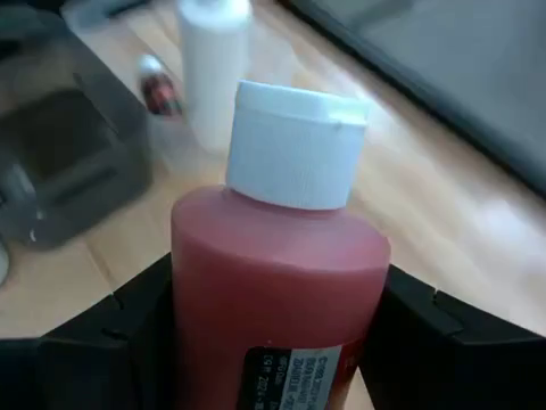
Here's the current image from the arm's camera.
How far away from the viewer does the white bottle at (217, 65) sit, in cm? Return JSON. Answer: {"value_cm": 29.4}
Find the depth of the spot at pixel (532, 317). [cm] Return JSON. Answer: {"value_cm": 30.5}
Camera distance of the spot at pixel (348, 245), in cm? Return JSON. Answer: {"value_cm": 7.1}
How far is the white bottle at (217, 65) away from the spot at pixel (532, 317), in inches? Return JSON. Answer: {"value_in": 12.4}
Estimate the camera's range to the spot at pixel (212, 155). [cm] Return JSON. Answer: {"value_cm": 35.5}
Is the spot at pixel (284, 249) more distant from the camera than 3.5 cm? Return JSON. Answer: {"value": true}
